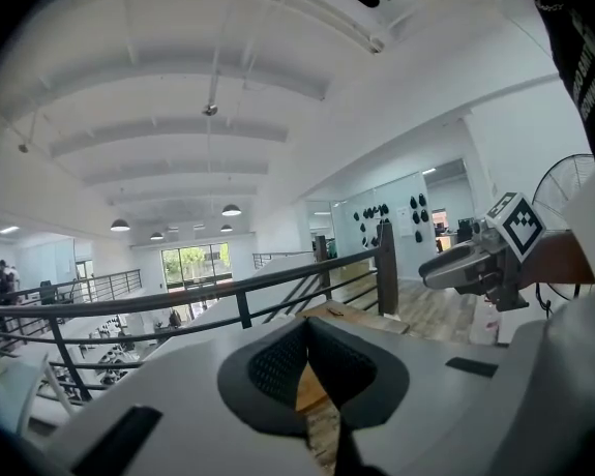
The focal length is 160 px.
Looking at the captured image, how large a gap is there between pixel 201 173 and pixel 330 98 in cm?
369.0

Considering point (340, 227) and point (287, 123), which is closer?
point (287, 123)

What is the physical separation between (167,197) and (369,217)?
613.1cm

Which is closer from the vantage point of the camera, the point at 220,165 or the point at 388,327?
the point at 388,327

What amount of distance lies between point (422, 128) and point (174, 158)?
487.6 cm

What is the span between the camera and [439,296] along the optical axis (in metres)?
1.915

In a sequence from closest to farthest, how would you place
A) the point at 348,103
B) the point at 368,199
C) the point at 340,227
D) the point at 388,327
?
the point at 388,327 → the point at 348,103 → the point at 368,199 → the point at 340,227

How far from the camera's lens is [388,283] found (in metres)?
1.641

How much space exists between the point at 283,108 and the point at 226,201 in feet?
13.751

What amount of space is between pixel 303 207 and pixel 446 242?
573.7cm

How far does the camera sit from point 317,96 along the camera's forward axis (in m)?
2.067

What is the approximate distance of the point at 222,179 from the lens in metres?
4.463

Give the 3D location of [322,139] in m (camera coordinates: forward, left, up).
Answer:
(2.379, -0.408, 1.683)

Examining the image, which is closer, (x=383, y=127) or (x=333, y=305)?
(x=333, y=305)

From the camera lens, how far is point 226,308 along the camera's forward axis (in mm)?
2066

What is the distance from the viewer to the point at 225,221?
229.41 inches

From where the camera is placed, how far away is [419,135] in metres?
1.309

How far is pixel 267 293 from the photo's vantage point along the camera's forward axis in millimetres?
2359

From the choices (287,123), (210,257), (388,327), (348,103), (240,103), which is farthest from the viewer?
(210,257)

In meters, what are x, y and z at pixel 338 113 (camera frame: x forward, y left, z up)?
(1.963, -0.609, 1.903)

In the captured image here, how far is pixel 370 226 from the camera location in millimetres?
3894

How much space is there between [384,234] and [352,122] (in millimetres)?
1587

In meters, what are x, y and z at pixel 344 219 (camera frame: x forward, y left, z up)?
(4.661, -1.431, 0.563)
